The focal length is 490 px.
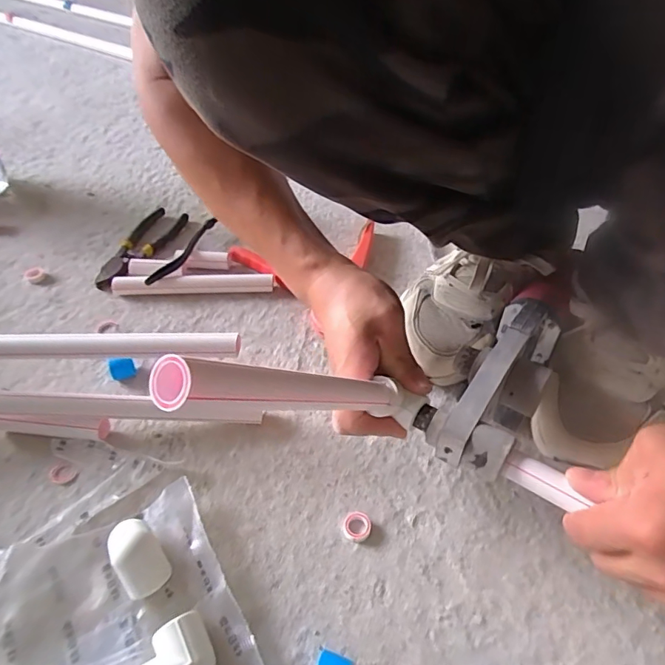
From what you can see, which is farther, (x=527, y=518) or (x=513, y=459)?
(x=527, y=518)

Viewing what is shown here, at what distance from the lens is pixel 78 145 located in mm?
831

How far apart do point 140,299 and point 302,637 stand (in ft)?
1.284

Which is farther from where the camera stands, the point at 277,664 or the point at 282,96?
the point at 277,664

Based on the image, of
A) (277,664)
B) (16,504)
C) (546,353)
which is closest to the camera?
(277,664)

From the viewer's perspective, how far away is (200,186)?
40.8cm

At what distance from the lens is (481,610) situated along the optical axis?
339 mm

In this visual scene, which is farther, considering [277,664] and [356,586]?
[356,586]

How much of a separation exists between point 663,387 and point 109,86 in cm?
110.3

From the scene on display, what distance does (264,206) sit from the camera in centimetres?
39.5

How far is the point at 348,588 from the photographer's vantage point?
0.349 m

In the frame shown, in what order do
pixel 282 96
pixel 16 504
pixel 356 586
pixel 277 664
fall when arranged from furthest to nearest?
pixel 16 504 → pixel 356 586 → pixel 277 664 → pixel 282 96

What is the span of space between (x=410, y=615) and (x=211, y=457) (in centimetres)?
19.8

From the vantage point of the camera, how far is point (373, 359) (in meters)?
0.353

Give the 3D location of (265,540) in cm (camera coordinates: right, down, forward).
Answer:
(-5.1, 15.8, 37.1)

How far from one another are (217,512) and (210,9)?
33.7 cm

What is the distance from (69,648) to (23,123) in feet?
2.937

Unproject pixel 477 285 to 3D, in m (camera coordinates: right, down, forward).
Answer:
(0.138, -0.044, 0.461)

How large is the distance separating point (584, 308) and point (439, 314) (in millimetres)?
127

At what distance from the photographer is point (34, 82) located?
40.28 inches

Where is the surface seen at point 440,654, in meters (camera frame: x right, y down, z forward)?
(0.071, 0.212, 0.321)

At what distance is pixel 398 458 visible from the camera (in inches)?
16.52

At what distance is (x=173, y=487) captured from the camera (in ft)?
1.253
